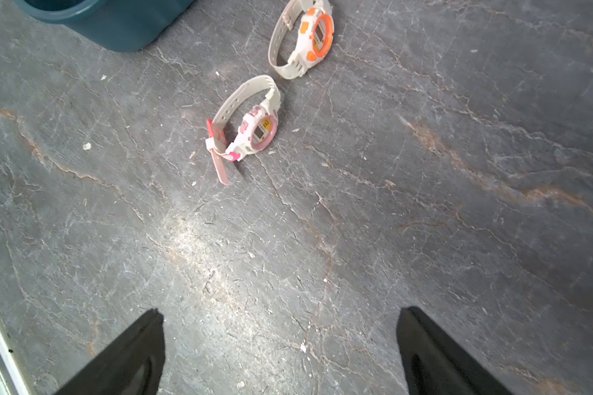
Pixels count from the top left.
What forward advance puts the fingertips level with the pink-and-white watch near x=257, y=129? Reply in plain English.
11.8 cm in the pointing direction.

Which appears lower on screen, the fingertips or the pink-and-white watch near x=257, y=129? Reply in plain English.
The fingertips are lower in the image.

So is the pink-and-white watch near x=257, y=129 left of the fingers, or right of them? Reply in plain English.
Going by the photo, left.

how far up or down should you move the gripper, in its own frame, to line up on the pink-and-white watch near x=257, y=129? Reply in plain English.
You'd move 3.5 cm up.

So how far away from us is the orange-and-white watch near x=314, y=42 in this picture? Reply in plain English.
18.4 cm from the camera.

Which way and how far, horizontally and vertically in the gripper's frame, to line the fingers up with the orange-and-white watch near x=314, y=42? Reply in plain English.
You'd move 2.3 cm right and 8.5 cm up.

